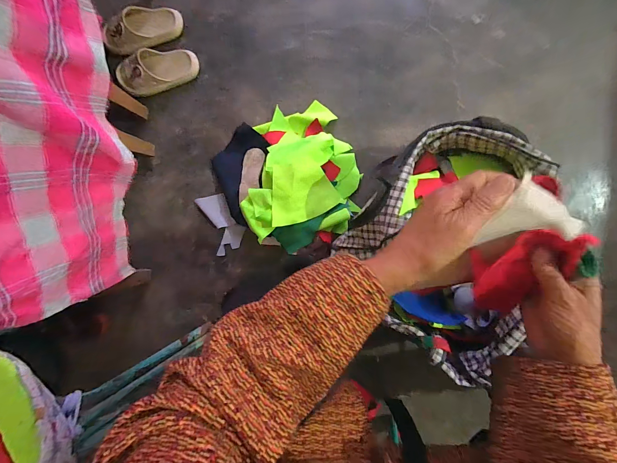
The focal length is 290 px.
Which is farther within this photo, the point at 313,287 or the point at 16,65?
the point at 16,65

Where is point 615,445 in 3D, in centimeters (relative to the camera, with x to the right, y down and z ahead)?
(26.7, 18.7, 25.0)

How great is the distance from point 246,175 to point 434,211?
0.591 m

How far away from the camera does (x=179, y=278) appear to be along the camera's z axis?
823mm

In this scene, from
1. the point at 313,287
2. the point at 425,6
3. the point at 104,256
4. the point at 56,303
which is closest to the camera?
the point at 313,287

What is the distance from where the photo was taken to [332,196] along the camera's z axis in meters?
0.710

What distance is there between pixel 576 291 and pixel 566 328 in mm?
37

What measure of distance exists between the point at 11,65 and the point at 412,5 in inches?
31.30

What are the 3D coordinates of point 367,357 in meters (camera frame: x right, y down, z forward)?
(0.153, 0.324, 0.739)

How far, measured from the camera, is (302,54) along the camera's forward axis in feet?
2.442

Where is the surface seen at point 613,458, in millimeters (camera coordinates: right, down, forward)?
(261, 194, 246)

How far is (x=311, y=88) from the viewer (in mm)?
748

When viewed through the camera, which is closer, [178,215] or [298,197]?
[298,197]

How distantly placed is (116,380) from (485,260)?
23.61 inches

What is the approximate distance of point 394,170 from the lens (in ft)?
1.788

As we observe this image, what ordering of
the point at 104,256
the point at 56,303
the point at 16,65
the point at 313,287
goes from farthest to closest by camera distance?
the point at 104,256
the point at 56,303
the point at 16,65
the point at 313,287

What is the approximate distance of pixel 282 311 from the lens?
253 mm

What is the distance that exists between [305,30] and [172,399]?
2.742ft

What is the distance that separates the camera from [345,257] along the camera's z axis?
27.5 cm

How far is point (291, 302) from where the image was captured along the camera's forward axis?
0.253m

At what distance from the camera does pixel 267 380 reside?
0.242 meters

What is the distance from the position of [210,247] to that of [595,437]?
2.486 feet

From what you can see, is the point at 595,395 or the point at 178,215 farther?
the point at 178,215
